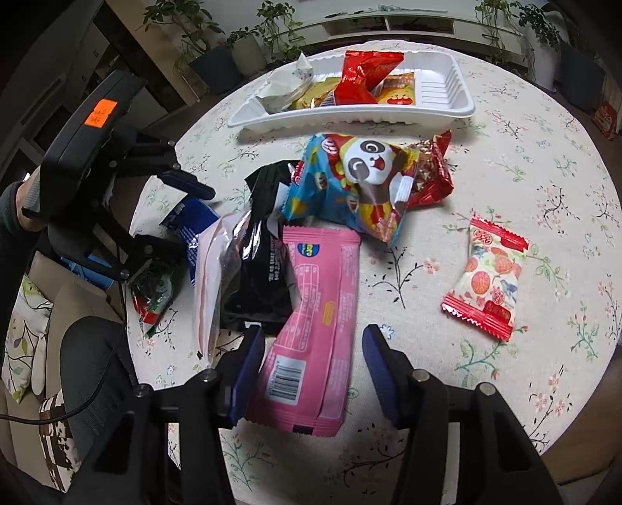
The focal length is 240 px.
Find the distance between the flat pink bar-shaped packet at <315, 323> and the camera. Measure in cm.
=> The flat pink bar-shaped packet at <315, 323> appears at a camera distance of 11.2 cm.
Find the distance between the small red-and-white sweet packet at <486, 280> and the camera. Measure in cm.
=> The small red-and-white sweet packet at <486, 280> appears at a camera distance of 9.4 cm.
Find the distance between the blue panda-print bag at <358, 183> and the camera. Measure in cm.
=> The blue panda-print bag at <358, 183> appears at a camera distance of 11.0 cm.
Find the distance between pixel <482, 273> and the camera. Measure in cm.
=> Pixel <482, 273> appears at a camera distance of 9.6 cm.
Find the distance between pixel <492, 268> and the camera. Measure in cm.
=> Pixel <492, 268> appears at a camera distance of 9.5 cm.
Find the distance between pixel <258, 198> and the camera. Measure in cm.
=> Pixel <258, 198> appears at a camera distance of 13.0 cm.
